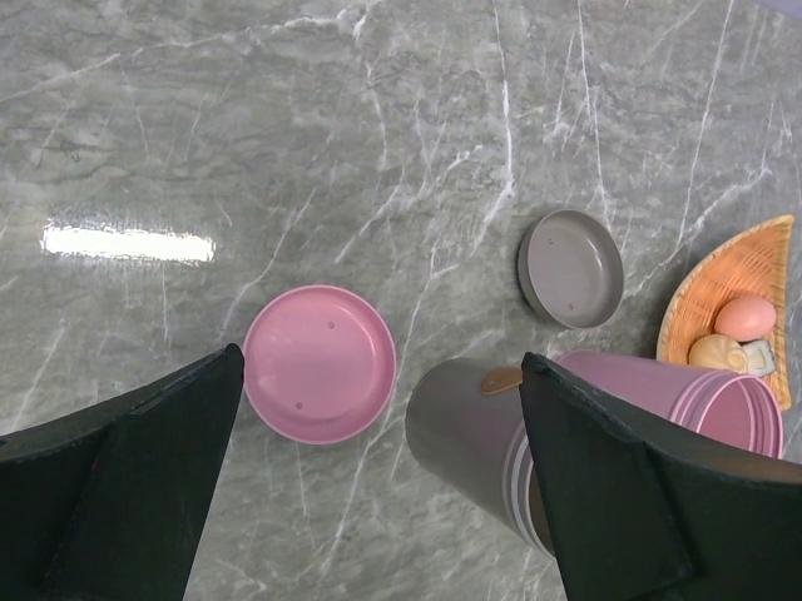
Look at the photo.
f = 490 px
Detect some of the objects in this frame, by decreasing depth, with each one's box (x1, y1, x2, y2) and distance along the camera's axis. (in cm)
- orange woven basket: [657, 215, 794, 409], 53.8 cm
- pink egg: [714, 294, 777, 342], 52.4 cm
- beige toy food: [688, 334, 748, 373], 51.4 cm
- purple object: [558, 351, 783, 458], 38.8 cm
- pink round lid: [244, 285, 396, 444], 36.7 cm
- gray plastic canister: [406, 358, 551, 555], 32.1 cm

